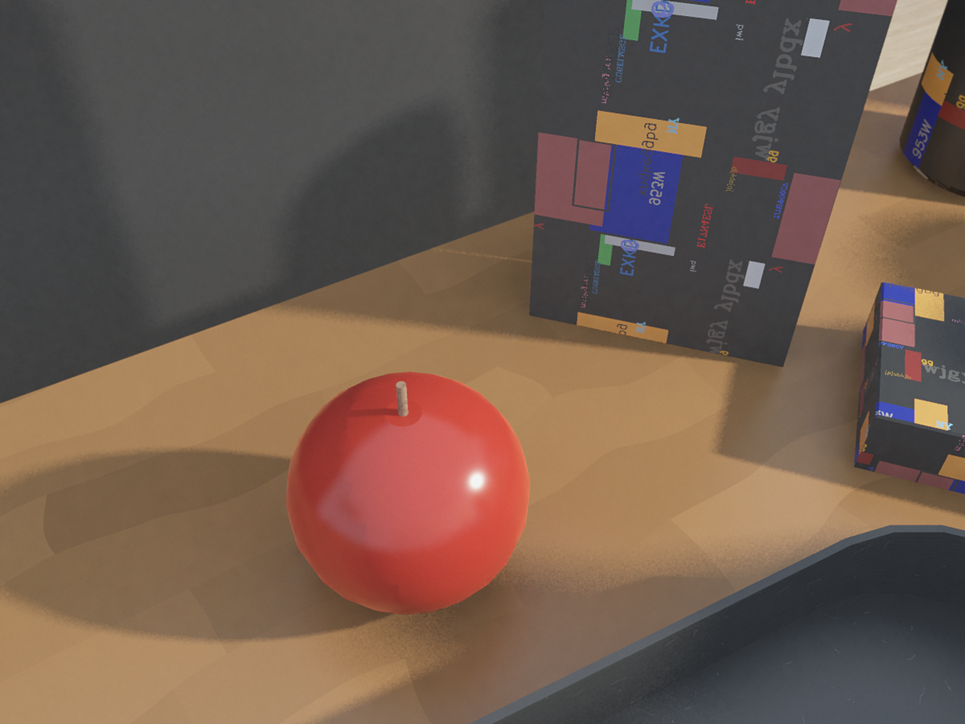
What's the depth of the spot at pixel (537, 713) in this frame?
0.215 m

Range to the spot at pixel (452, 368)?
0.340 m

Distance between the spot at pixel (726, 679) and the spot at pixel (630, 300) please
0.145 m

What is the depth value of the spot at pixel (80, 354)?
0.522 m

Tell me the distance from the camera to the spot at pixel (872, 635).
0.256 m

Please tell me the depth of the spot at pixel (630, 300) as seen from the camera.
0.342 m

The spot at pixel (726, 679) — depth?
0.247 m

